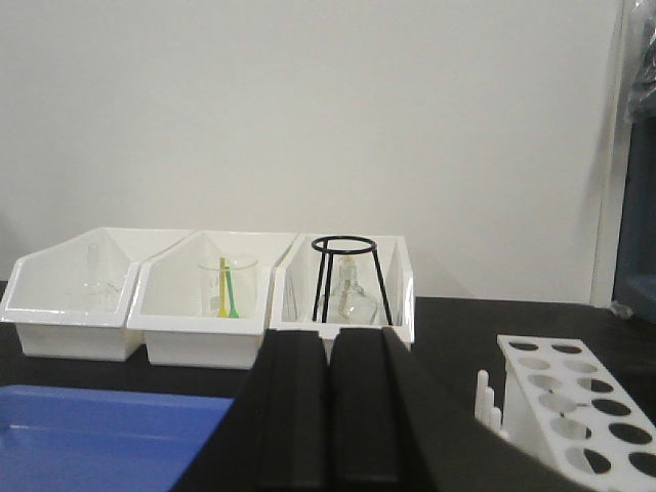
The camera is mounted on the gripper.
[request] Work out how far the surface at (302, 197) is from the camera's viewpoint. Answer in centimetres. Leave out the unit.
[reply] 79.1
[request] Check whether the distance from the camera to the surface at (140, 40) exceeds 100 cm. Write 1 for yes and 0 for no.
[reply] 0
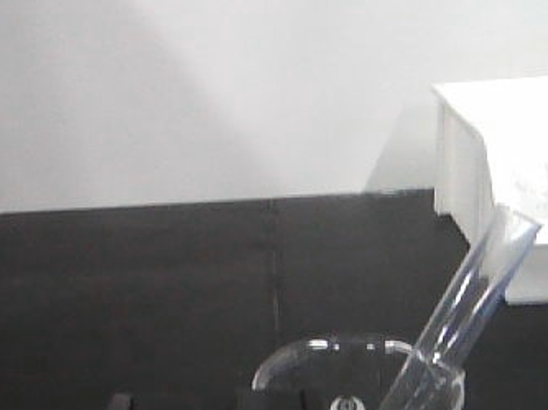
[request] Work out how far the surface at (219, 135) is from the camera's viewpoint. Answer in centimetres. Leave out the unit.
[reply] 79.4
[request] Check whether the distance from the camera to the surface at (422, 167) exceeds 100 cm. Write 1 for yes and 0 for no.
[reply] 0
